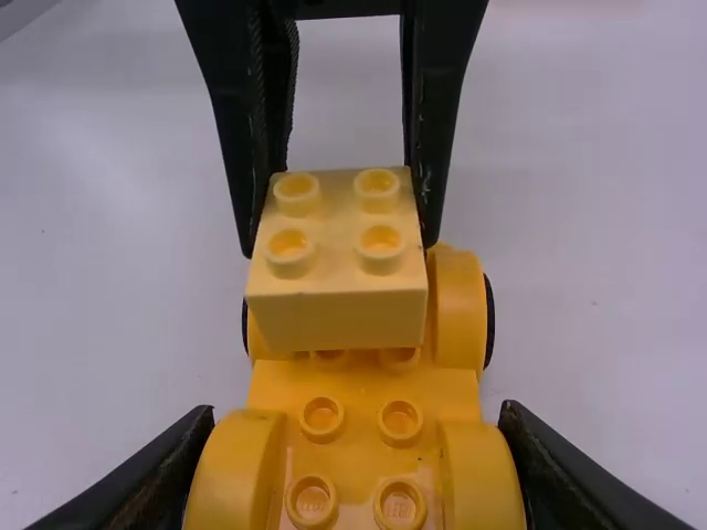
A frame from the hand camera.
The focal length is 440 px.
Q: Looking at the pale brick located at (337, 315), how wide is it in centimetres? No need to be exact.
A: 3 cm
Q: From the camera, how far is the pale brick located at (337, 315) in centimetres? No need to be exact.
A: 9 cm
